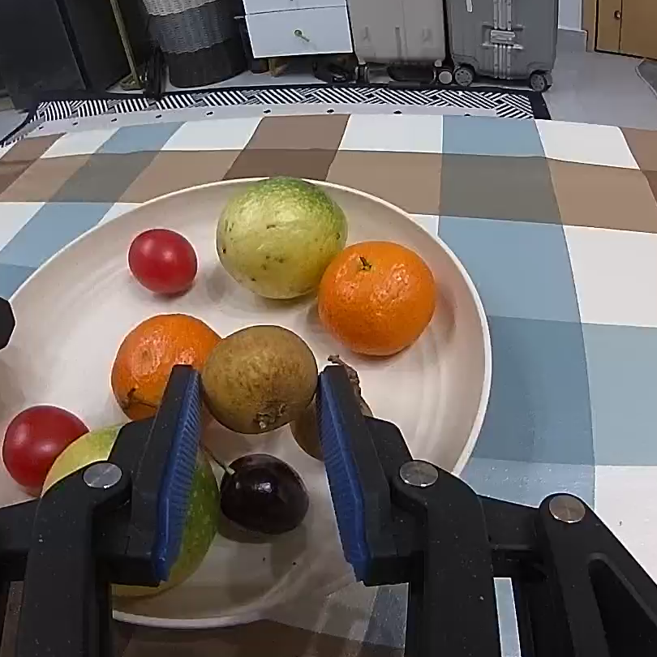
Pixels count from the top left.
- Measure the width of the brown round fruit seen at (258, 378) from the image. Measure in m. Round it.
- 0.03 m
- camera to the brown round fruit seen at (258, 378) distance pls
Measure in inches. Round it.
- 4 in
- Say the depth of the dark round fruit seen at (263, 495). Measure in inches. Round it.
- 5 in
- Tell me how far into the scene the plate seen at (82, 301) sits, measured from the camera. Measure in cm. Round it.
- 23 cm
